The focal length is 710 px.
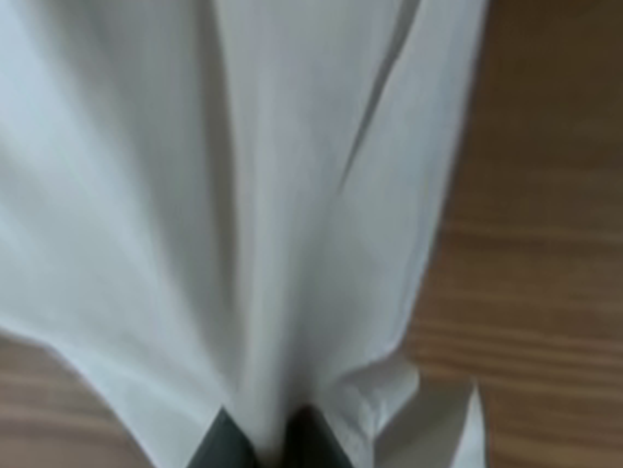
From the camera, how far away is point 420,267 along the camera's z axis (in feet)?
1.028

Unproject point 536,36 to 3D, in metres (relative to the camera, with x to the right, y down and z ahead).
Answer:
(0.084, -0.074, 0.262)

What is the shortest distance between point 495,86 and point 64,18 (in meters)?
0.173

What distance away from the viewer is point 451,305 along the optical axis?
0.317 m

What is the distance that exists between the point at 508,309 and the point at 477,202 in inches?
2.02

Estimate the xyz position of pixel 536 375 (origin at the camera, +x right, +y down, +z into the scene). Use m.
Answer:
(0.099, 0.061, 0.323)

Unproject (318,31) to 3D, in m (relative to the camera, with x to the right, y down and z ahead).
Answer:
(0.002, -0.076, 0.260)

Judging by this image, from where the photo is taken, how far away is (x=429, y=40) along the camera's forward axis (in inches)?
10.35

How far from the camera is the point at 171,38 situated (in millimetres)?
270

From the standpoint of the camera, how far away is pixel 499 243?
0.986 ft

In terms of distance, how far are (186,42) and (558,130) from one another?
14.8cm

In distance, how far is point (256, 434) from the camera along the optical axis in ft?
0.273

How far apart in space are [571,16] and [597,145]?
5.1 centimetres

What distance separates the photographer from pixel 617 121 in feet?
0.882

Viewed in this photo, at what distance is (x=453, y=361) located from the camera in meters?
0.330

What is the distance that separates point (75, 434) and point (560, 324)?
0.271 metres

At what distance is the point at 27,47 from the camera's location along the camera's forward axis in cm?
28.5

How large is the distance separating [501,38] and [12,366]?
1.023 feet
